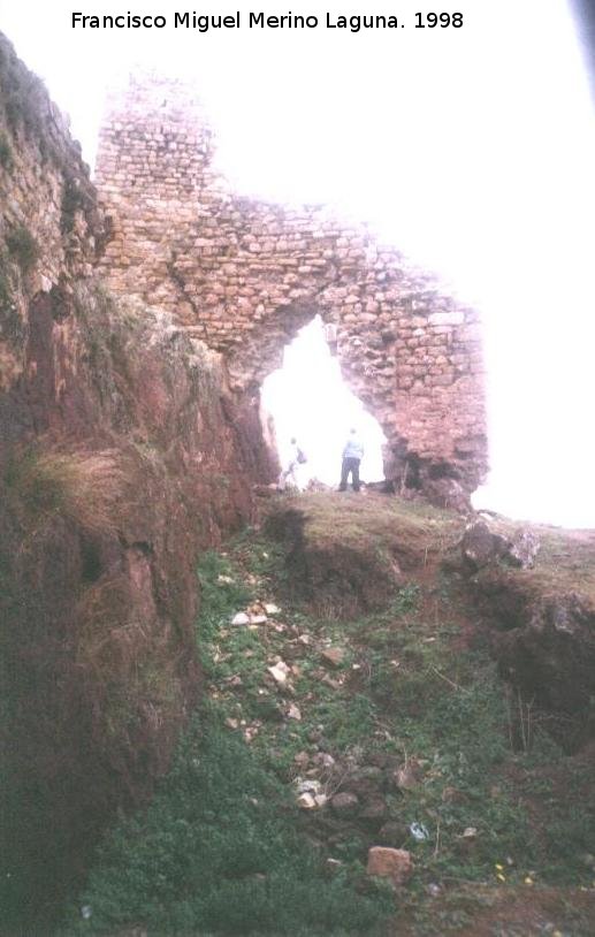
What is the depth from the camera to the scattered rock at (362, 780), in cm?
485.2
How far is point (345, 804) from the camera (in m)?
4.641
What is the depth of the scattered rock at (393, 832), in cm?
439.8
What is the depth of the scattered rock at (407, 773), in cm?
488.3
